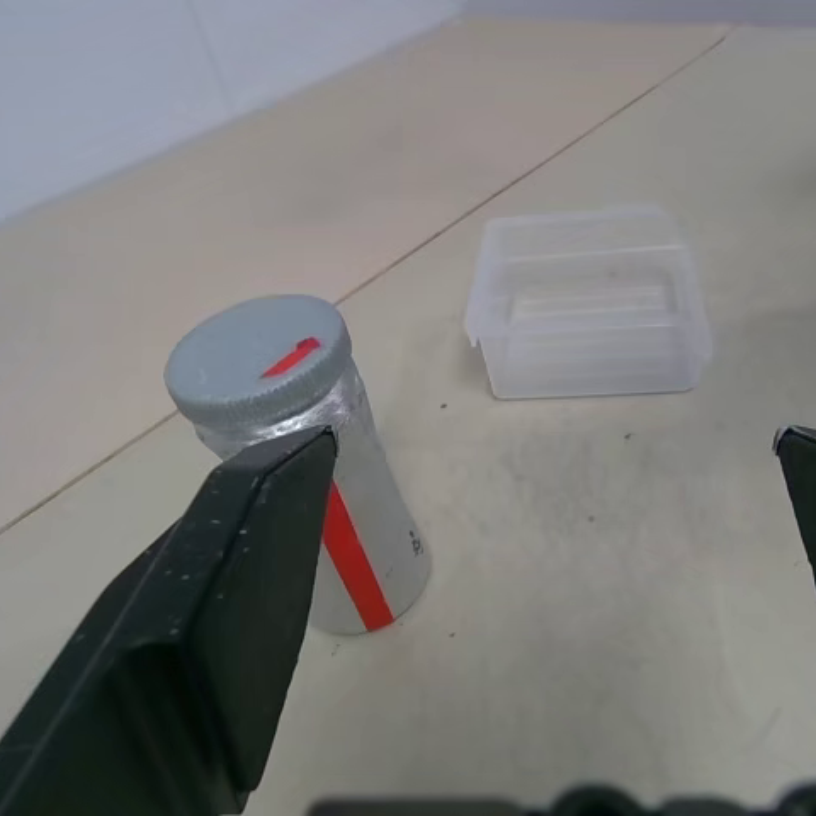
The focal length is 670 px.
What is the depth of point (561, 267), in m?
0.360
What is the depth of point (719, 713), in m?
0.183
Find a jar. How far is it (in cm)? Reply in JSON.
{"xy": [266, 369], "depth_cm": 16.3}
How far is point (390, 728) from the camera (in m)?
0.193
